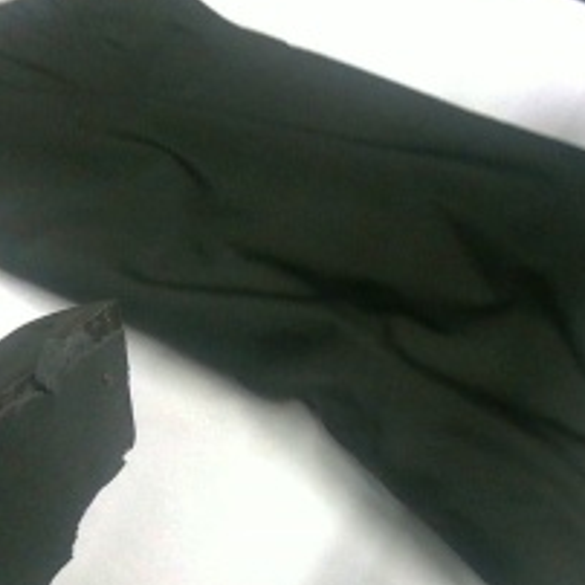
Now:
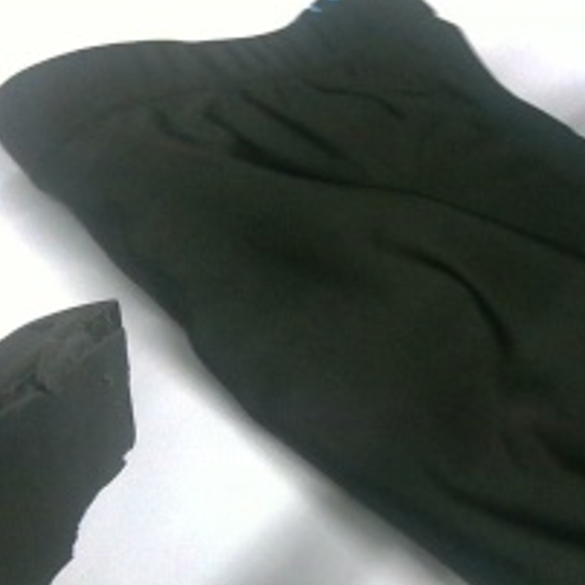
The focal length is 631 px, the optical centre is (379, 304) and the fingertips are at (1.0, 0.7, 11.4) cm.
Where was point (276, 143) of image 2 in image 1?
[4, 73]
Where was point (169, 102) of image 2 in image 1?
out of view
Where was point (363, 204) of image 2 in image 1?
[82, 108]
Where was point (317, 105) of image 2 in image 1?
[45, 47]
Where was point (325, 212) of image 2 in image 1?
[46, 116]
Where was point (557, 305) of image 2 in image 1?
[254, 157]
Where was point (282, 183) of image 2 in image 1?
[8, 100]
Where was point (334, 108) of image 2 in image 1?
[62, 47]
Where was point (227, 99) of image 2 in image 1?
out of view
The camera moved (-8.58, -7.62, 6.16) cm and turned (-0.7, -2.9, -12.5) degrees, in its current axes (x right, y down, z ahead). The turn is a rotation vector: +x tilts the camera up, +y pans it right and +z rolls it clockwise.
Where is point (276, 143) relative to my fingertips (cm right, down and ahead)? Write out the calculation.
In image 1: (4, 73)
Lens distortion: small
With the camera's turn undone = (4, 73) rotated by (0.7, 2.9, 12.5) degrees = (102, 0)
Shift in x = 102 - 276 = -174 px
Pixels from centre = 102 - 379 = -277 px
Depth = (focal length * move right - pixels from centre * move ahead) / shift = (631 * (-8.58) - (-277) * 6.16) / (-174) = (-5413.98 - (-1706.32)) / (-174) = -3707.66 / (-174) = 21.3 cm
Right of the camera = (x - centre x) * depth / focal length = (276 - 379) * 21.3 / 631 = -3.5 cm
Down from the camera = (y - centre y) * depth / focal length = (143 - 304) * 21.3 / 631 = -5.4 cm
Offset = (right, down, depth) - fingertips = (-3.5, -5.4, 21.3) - (1.0, 0.7, 11.4) = (-4.5, -6.1, 9.9) cm
Is that point where the fingertips would close? no
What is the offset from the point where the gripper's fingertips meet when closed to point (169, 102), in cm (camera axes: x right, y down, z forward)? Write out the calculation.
In image 1: out of view, so can't triangulate
Depth by eye: about 20.5 cm
Right of the camera = (x - centre x) * depth / focal length = (169 - 379) * 20.5 / 631 = -6.8 cm
Down from the camera = (y - centre y) * depth / focal length = (102 - 304) * 20.5 / 631 = -6.6 cm
Offset = (right, down, depth) - fingertips = (-6.8, -6.6, 20.5) - (1.0, 0.7, 11.4) = (-7.8, -7.3, 9.1) cm
Is that point where the fingertips would close? no
